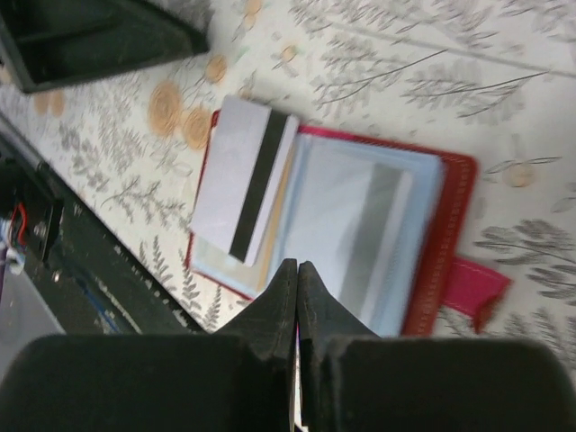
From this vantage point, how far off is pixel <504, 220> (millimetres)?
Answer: It's 149 millimetres away.
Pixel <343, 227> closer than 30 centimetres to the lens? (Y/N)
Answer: Y
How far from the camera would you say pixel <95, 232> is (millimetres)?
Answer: Pixel <95, 232> sits about 344 millimetres away.
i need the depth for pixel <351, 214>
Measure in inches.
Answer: I'd estimate 7.0 inches.
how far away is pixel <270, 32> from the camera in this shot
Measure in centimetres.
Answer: It's roughly 22.0 centimetres from the lens.
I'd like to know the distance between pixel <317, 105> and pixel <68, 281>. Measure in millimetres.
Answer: Just about 301 millimetres.
